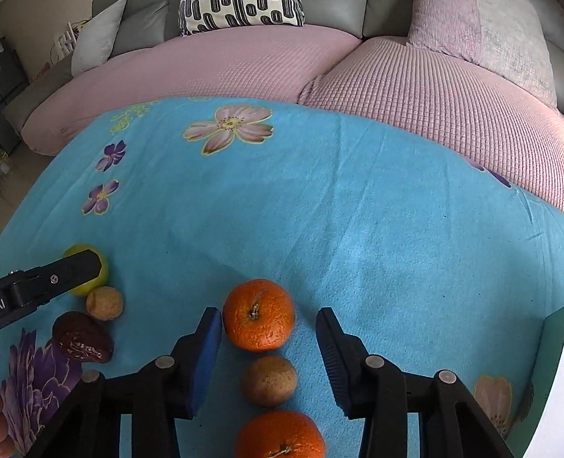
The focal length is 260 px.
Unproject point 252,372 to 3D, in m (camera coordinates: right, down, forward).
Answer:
(-0.012, 0.064, 0.100)

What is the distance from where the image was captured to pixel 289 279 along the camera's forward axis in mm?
139

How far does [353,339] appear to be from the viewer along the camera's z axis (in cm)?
8.8

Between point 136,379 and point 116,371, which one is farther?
point 116,371

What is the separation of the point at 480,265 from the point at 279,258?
13.4cm

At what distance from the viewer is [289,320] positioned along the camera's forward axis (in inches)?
4.42

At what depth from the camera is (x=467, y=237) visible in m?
0.141

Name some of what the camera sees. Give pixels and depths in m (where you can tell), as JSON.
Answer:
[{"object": "tray", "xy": [558, 399]}, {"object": "brown fruit", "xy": [268, 380], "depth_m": 0.096}]

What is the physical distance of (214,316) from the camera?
10.2 cm

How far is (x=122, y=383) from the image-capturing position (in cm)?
5.9

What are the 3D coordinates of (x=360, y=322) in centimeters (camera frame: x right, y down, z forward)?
(4.1, 4.8, 12.2)

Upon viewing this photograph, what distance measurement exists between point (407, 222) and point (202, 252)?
132 mm

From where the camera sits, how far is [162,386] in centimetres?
5.8

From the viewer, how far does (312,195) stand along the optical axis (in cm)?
16.9

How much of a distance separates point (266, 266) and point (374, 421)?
10.6 cm

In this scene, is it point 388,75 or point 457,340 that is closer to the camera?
point 457,340

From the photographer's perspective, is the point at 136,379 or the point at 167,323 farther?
the point at 167,323

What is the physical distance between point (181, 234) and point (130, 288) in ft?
0.167
